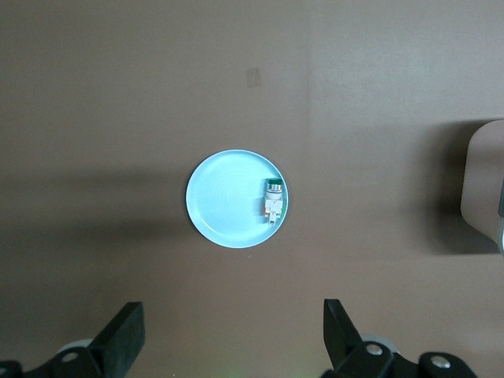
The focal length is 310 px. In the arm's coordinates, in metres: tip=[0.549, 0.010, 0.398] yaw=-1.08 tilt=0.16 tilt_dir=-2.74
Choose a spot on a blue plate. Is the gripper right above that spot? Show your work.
Blue plate: at (226, 188)
Where the gripper would land: (251, 172)
Gap right in the picture ≈ -0.047 m
Gap up in the picture ≈ -0.028 m
Picture right, in the arm's axes = (cos(yaw), sin(yaw)) = (cos(-1.08), sin(-1.08)) = (0.471, -0.882)
Picture up, in the arm's axes = (-sin(yaw), cos(yaw)) = (0.882, 0.471)
Move = gap right · picture right + gap up · picture up = -0.047 · (0.471, -0.882) + (-0.028) · (0.882, 0.471) = (-0.047, 0.028) m
Target = tip + move = (0.549, 0.010) + (-0.047, 0.028) = (0.502, 0.038) m
Distance to move = √((-0.047)² + 0.028²) = 0.055 m
Lined up (within 0.02 m)? 0.055 ≥ 0.02, so no
